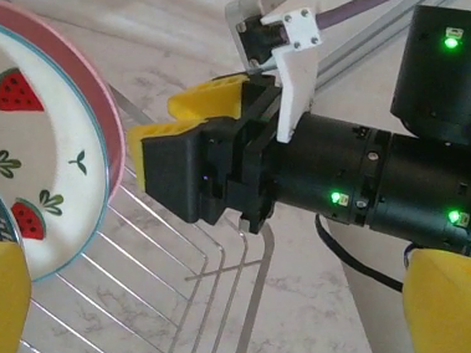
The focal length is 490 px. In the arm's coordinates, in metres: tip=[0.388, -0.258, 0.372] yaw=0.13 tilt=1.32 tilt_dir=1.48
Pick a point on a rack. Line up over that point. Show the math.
Rack: at (138, 333)
Going straight down, the gripper lands: left of the image
Gap right in the image ~ 0.190 m
Gap up in the image ~ 0.111 m
Image right, in the arm's axes = (cos(yaw), sin(yaw)) = (cos(0.13), sin(0.13)) = (0.992, 0.130)
Image up, in the arm's axes = (-sin(yaw), cos(yaw)) = (-0.130, 0.992)
Move = gap right * image right + gap up * image up = 0.190 * (0.992, 0.130) + 0.111 * (-0.130, 0.992) = (0.174, 0.135) m
Target = tip + move = (0.388, -0.258) + (0.174, 0.135) = (0.562, -0.123) m
Distance to move = sqrt(0.174**2 + 0.135**2) = 0.220 m
Lined up to begin with (within 0.02 m)? 0.220 >= 0.02, so no
